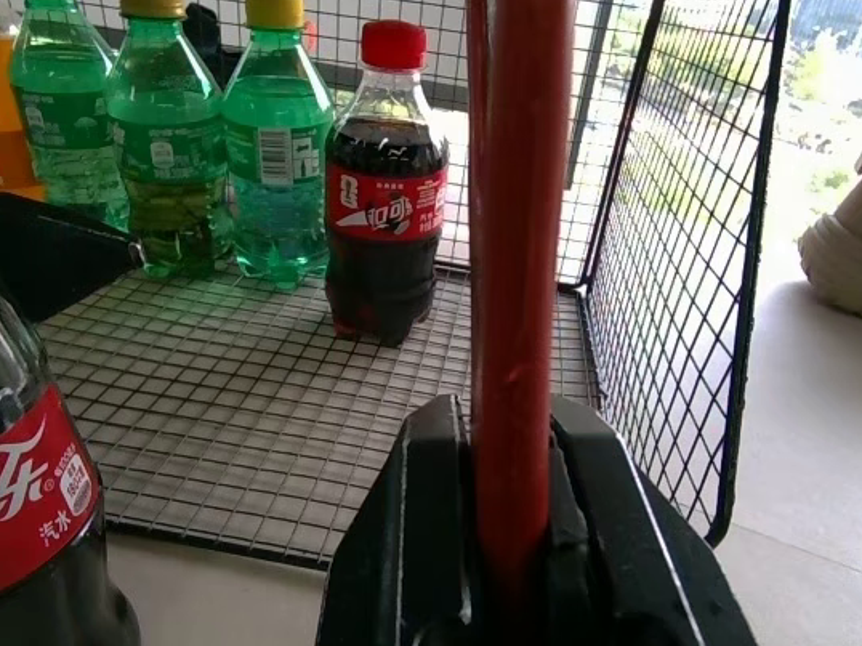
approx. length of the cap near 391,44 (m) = 0.028
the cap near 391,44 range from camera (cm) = 26.8
